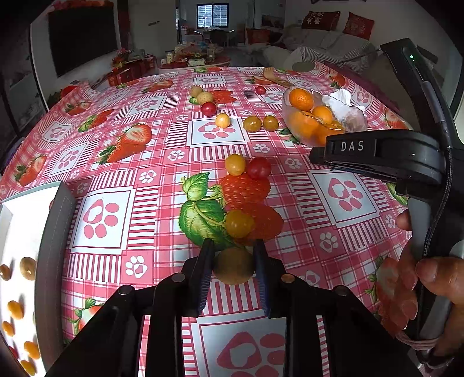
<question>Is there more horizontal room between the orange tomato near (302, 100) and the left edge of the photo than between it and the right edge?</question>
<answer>yes</answer>
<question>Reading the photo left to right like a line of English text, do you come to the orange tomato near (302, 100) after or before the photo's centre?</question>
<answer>after</answer>
